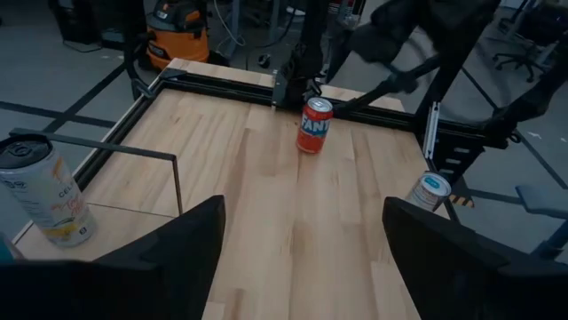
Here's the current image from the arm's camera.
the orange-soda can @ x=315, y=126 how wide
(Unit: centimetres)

6.3

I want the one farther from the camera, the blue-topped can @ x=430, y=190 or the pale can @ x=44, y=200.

blue-topped can

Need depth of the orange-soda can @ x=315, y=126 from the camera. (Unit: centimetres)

63.0

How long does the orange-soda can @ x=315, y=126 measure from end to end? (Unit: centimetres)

12.7

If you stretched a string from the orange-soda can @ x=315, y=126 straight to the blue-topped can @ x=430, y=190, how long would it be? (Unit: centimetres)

26.8

